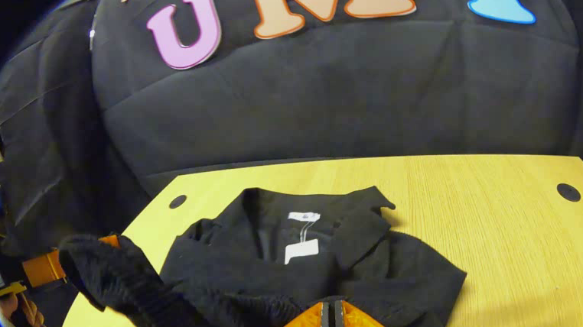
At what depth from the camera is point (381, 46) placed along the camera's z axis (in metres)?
0.452

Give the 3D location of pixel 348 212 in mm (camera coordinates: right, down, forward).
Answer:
(70, 66, 297)

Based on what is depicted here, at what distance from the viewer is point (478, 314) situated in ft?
0.480

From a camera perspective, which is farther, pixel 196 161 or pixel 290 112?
pixel 196 161

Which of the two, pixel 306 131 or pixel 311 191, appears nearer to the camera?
pixel 311 191

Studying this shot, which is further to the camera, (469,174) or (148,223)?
(148,223)

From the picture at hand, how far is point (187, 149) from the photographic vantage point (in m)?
0.745

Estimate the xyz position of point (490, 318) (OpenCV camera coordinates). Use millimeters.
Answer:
(186, 152, 137)

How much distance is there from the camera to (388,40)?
0.439 meters

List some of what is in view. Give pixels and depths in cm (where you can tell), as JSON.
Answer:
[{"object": "white tag", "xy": [302, 250]}, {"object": "black garment", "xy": [268, 267], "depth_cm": 27.7}, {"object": "pale wooden bench", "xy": [528, 244], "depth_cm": 19.1}, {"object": "sleeve", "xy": [124, 281]}]

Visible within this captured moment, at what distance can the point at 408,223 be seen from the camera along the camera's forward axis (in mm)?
297

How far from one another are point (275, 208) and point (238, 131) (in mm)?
336

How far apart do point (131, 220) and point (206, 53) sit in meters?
0.783

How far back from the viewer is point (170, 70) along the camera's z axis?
62.5 cm

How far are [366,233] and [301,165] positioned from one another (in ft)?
1.011

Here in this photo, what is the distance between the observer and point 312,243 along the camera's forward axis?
0.984 feet

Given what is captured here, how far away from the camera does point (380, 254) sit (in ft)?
0.755

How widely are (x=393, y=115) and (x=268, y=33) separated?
1.147 ft
